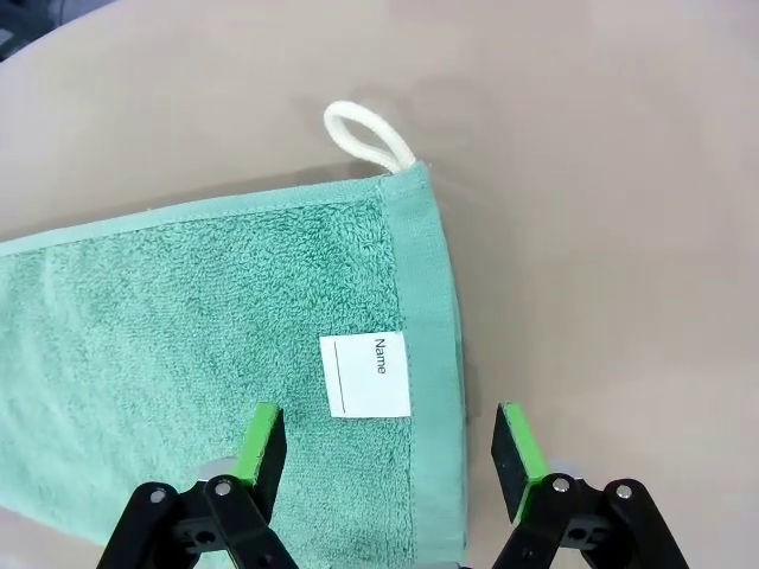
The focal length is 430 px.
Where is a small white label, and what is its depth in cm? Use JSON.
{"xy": [364, 364], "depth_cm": 15.2}
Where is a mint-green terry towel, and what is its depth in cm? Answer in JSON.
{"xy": [151, 325], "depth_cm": 16.6}
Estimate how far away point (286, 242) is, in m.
0.15
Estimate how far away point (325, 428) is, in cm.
16.1
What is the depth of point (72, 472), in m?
0.19
